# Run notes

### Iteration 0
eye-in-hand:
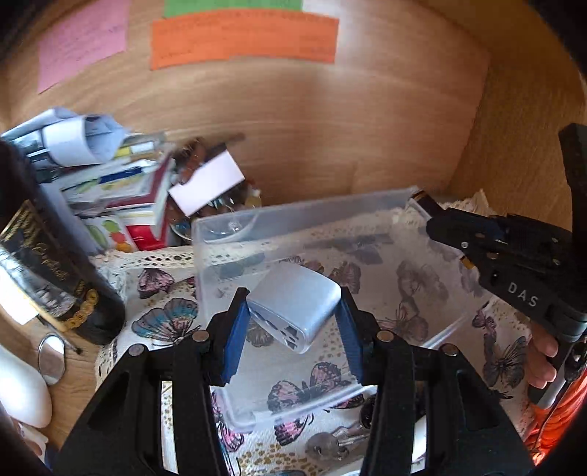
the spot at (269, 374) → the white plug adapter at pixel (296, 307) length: 11.3 cm
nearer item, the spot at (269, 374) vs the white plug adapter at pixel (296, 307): the white plug adapter at pixel (296, 307)
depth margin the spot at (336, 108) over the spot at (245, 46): 8.0 cm
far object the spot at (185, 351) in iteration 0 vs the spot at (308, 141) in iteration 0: the spot at (308, 141) in iteration 0
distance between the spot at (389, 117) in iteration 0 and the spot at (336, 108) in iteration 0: 8.8 cm

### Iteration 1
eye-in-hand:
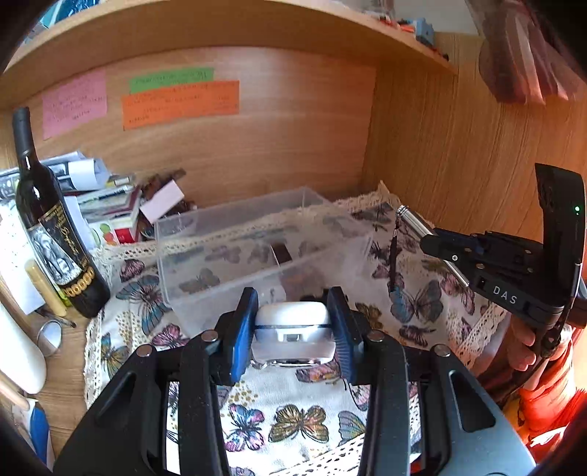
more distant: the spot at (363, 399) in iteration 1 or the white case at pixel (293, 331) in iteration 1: the spot at (363, 399) in iteration 1
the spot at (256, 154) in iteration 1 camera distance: 41.1 cm
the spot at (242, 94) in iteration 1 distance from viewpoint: 33.1 cm
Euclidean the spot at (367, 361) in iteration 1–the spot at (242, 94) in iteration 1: 41.0 cm
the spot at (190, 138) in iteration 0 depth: 23.0 cm
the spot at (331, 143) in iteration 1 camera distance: 46.9 cm
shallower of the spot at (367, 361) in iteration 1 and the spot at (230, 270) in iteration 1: the spot at (367, 361) in iteration 1
